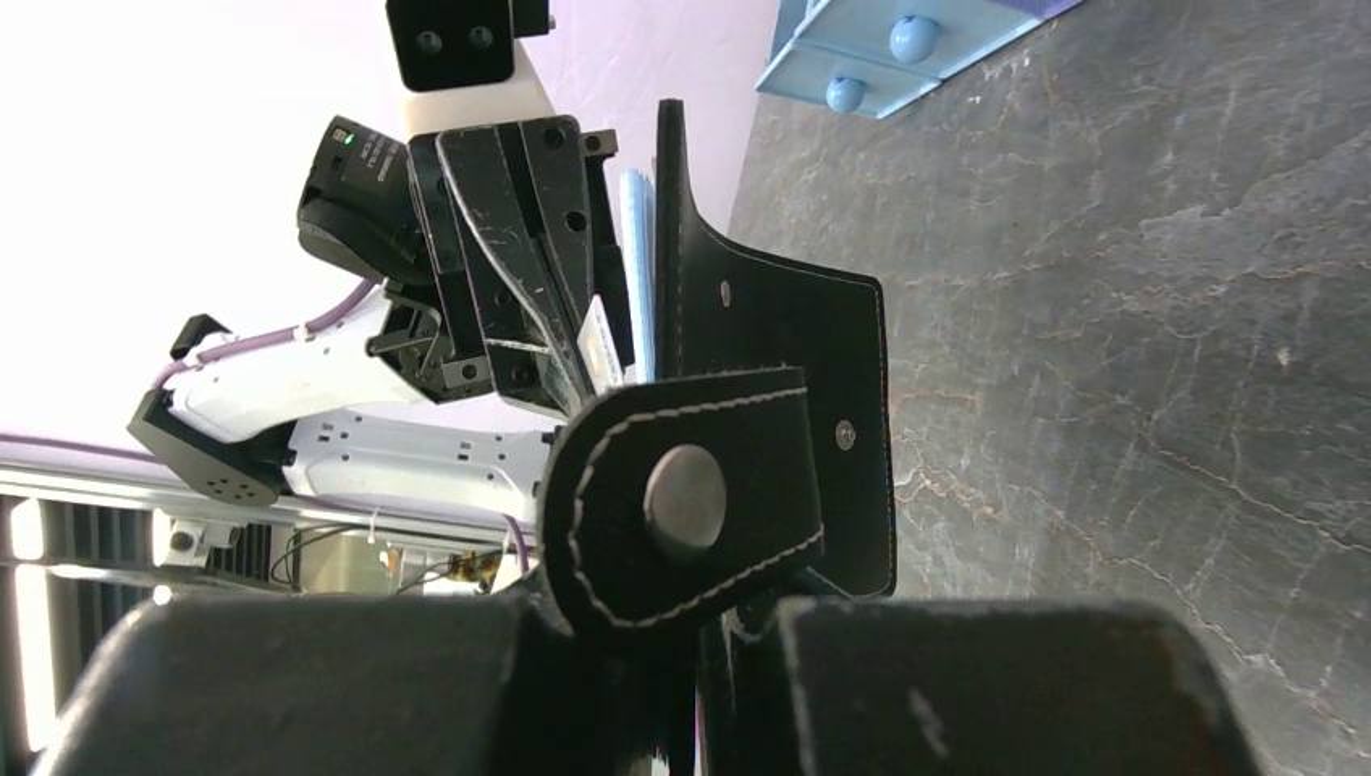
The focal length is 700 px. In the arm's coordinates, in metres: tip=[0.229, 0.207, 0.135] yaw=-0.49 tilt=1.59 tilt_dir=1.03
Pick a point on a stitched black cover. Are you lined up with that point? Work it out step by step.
Stitched black cover: at (644, 416)
Going straight down, the gripper lands at: (1170, 550)
Error right in the image ≈ 0.071 m (measured parallel to the ground, though from here the point appears left of the landing spot)
Error up in the image ≈ -0.047 m (measured parallel to the ground, though from here the point appears above the landing spot)
Image right, in the arm's axes = (cos(yaw), sin(yaw)) = (cos(-0.49), sin(-0.49)) = (0.882, -0.471)
Image up, in the arm's axes = (-sin(yaw), cos(yaw)) = (0.471, 0.882)
Move = error right * image right + error up * image up = 0.071 * (0.882, -0.471) + (-0.047) * (0.471, 0.882) = (0.040, -0.075) m
New position = tip + move = (0.229, 0.207) + (0.040, -0.075) = (0.269, 0.132) m
Length of the move = sqrt(0.040^2 + (-0.075)^2) = 0.085 m
Lined up (within 0.02 m)? 0.085 >= 0.02, so no
